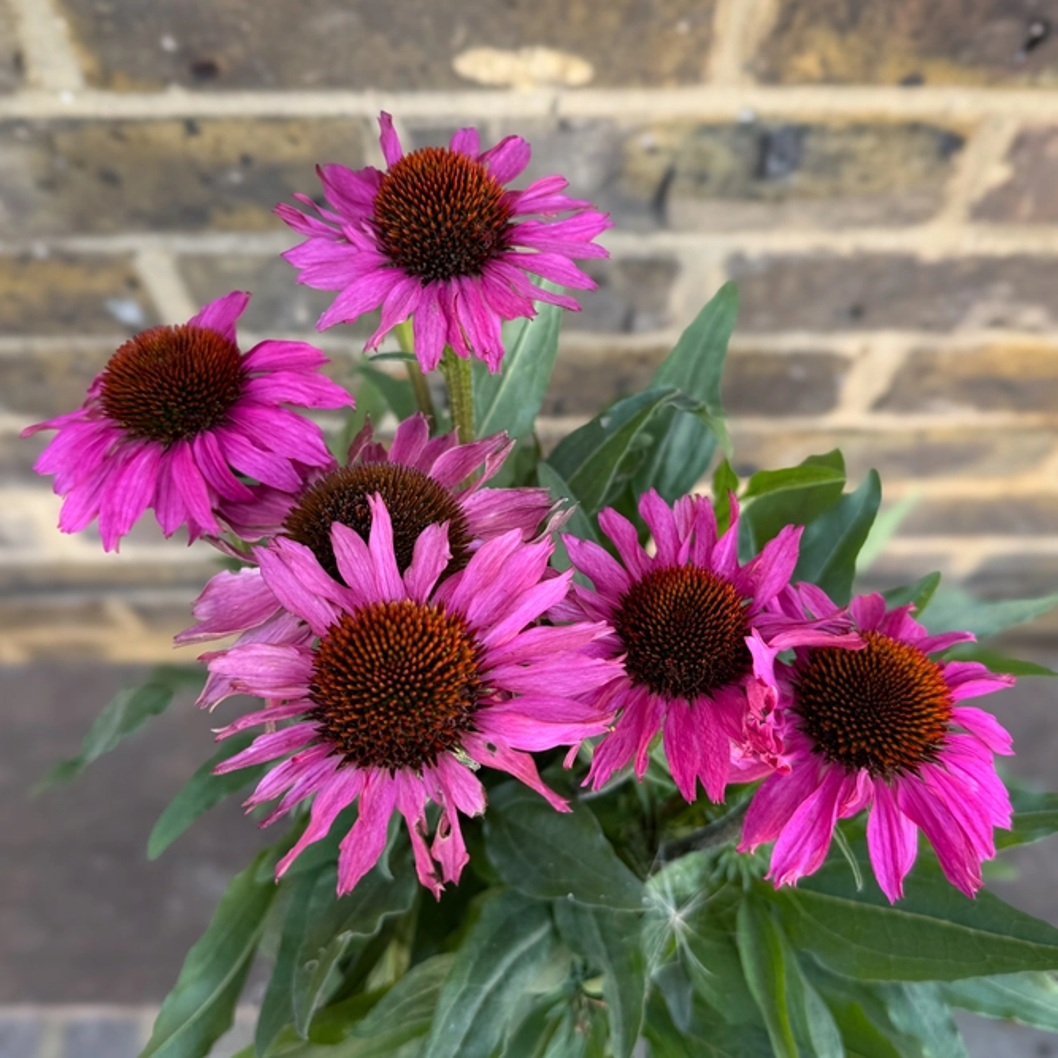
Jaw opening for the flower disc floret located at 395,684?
Roughly 33 millimetres
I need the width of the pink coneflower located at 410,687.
Roughly 73 millimetres
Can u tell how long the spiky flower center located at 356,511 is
Roughly 35 millimetres
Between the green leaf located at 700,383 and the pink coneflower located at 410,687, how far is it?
Roughly 138 millimetres
